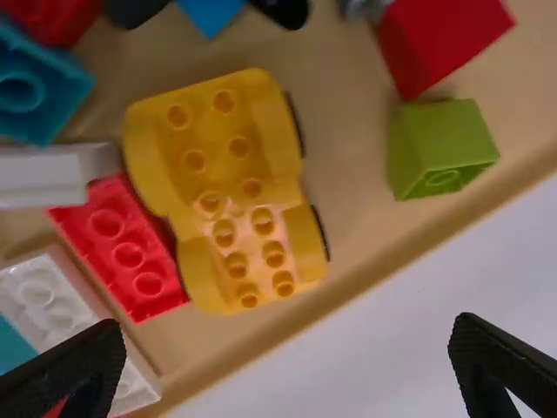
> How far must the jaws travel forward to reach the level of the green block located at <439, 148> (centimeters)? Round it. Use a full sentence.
The green block located at <439, 148> lies ahead of the gripper tips, along the gripper axis, by 6 centimeters.
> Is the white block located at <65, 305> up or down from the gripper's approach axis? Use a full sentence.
In the tool frame, the vertical direction toward the white block located at <65, 305> is down.
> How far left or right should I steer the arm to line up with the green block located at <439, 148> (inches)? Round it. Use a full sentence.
Relative to the jaws, the side-to-side position of the green block located at <439, 148> is 2 inches right.
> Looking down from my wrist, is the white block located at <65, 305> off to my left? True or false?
True
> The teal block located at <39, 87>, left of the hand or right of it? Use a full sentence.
In this image, the teal block located at <39, 87> sits on the gripper's left.
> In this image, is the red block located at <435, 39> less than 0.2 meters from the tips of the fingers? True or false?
True
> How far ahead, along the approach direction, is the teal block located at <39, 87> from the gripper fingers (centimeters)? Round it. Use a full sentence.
The approach depth from the fingertips to the teal block located at <39, 87> is about 4 centimeters.
